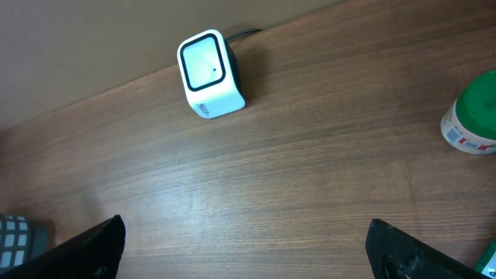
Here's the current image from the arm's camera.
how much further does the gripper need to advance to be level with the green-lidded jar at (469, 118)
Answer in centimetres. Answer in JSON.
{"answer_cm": 16.0}

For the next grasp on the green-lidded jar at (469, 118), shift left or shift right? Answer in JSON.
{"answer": "right"}

